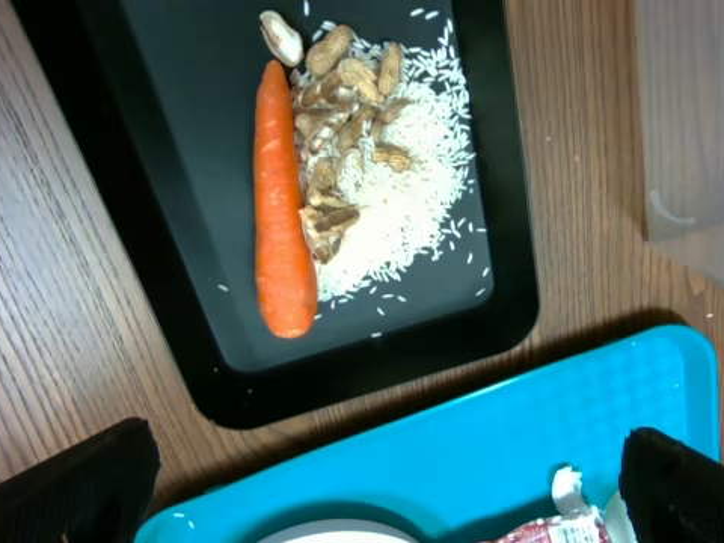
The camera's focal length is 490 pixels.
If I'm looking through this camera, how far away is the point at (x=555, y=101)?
Close to 26.5cm.

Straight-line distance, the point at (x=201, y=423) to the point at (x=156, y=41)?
About 21.1cm apart.

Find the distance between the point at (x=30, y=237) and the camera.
I'd estimate 25.3cm.

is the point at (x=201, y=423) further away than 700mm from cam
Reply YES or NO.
NO

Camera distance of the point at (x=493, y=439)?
I'd say 33.8cm.

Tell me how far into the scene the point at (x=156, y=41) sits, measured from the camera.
Its depth is about 23.0cm.

